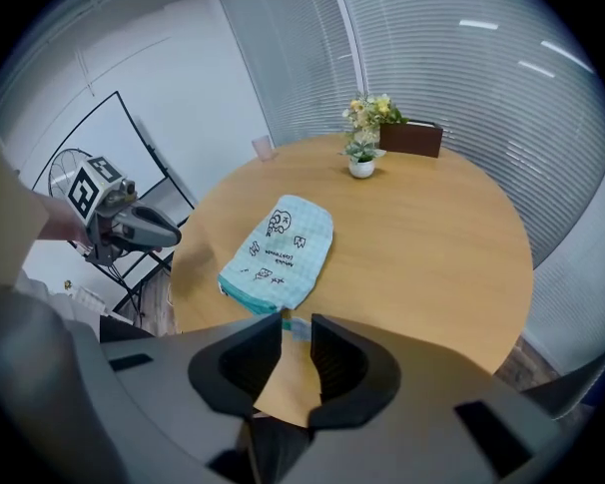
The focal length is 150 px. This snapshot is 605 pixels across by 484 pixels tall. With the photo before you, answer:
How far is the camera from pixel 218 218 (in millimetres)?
398

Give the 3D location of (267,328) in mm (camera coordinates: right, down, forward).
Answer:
(-21, 53, 83)

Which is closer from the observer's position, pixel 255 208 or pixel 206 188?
pixel 255 208

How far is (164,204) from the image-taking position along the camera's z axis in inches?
51.30

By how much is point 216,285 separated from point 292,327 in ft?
0.529

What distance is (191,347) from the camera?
1.89 inches

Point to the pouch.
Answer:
(280, 244)

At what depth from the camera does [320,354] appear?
8.4 centimetres

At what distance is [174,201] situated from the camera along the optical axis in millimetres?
1362

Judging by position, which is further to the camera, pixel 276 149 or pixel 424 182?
pixel 276 149

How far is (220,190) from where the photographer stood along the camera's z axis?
0.545 meters

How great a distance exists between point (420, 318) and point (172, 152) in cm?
203.4

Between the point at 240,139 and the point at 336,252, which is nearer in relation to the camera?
the point at 336,252

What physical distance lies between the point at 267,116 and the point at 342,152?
1492 millimetres

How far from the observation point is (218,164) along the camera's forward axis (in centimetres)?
146.1

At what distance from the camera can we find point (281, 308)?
185 millimetres

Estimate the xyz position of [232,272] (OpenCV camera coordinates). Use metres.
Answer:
(-0.117, 0.052, 0.236)

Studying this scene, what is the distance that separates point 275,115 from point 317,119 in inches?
22.25
